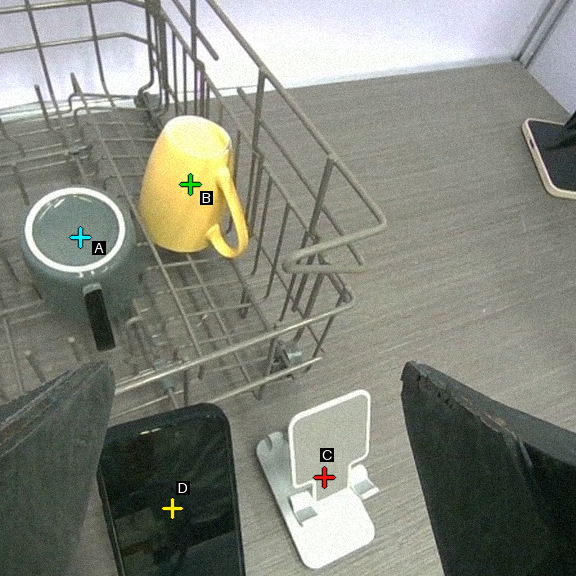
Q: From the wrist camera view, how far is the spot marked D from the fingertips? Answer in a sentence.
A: Distance is 17 centimeters.
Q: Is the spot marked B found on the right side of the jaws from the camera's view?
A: No.
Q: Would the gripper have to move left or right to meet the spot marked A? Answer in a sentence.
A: Pretty sure it's left.
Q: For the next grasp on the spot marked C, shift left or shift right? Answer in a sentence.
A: The answer is right.
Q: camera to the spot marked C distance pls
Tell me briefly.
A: 37 centimeters.
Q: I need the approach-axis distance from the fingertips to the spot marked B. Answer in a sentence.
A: It's 27 centimeters.
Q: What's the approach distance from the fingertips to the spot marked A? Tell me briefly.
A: Approx. 20 centimeters.
